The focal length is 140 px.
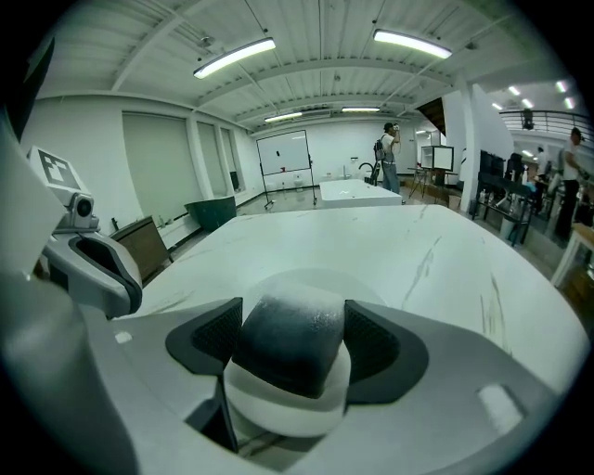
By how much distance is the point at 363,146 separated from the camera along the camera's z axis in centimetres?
445.5

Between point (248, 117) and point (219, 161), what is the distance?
1.689 meters

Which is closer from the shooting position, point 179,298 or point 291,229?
point 179,298

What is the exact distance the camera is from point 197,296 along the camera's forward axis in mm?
163

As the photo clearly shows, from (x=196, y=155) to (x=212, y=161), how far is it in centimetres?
70.9

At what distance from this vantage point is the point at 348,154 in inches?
185.42

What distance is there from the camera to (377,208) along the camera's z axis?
0.368 m

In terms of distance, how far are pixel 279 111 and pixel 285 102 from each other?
334 millimetres

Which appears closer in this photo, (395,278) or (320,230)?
(395,278)

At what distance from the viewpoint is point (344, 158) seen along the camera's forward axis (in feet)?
15.744

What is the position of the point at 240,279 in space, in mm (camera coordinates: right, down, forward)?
(-78, 68, 188)

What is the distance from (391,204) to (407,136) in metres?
5.709

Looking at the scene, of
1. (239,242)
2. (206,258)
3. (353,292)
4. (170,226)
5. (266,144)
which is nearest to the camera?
(353,292)

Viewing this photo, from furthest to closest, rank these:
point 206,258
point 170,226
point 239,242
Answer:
1. point 170,226
2. point 239,242
3. point 206,258

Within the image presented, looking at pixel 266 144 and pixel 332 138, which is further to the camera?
pixel 332 138

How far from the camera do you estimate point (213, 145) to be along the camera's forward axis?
3257 mm

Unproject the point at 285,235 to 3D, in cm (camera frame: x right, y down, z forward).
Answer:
(-2.0, 0.6, 29.9)

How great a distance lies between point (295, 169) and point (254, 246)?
11.054 feet

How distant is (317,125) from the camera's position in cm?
440.4

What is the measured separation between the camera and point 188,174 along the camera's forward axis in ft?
8.568

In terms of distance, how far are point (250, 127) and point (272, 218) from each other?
5812mm

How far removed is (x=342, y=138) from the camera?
4479mm

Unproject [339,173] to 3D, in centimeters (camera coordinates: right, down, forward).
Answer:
(173.0, -231.5, 507.7)
